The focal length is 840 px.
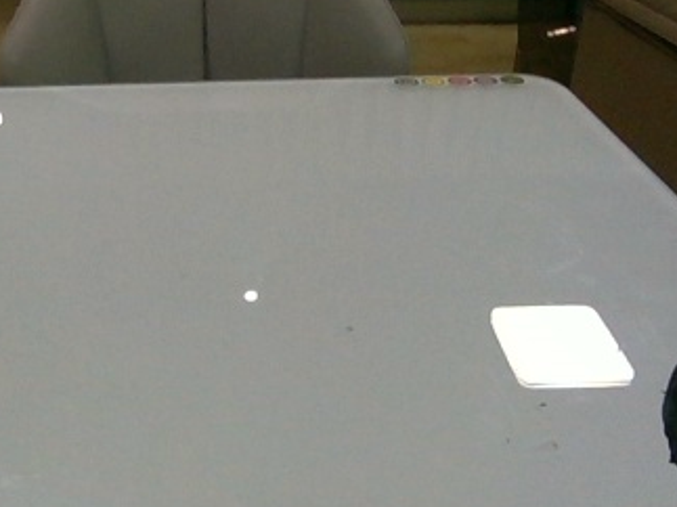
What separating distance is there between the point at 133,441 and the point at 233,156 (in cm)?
35.4

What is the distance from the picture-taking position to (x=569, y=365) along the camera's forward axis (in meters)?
0.53

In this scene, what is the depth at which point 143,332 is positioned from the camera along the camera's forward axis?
0.53 m

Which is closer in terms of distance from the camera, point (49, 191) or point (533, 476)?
point (533, 476)

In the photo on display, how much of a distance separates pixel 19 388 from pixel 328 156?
373 mm

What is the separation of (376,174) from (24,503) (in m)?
0.42

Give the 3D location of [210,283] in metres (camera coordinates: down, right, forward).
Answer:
(0.021, -0.089, 0.576)

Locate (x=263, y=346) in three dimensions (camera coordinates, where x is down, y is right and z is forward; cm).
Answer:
(5.8, -4.8, 52.3)

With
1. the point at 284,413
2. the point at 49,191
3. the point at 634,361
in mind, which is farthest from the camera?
the point at 49,191

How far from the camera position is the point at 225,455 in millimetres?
446

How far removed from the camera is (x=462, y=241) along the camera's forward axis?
64.2 centimetres

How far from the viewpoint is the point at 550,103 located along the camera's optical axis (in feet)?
2.84

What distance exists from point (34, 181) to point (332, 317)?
30.4 centimetres

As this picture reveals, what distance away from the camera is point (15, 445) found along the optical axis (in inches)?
17.14

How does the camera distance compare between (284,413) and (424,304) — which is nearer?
(284,413)

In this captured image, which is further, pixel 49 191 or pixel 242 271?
pixel 49 191

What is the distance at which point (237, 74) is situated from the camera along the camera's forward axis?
1006 millimetres

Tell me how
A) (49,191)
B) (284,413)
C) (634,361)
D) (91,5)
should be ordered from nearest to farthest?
(284,413) → (634,361) → (49,191) → (91,5)

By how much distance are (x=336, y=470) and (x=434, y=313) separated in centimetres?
15.6

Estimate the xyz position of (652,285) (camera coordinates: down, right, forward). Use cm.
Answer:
(2.1, 21.4, 61.1)

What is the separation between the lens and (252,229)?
63.9cm

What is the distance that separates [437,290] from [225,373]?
167mm

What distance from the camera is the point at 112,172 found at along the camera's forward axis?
2.319 feet
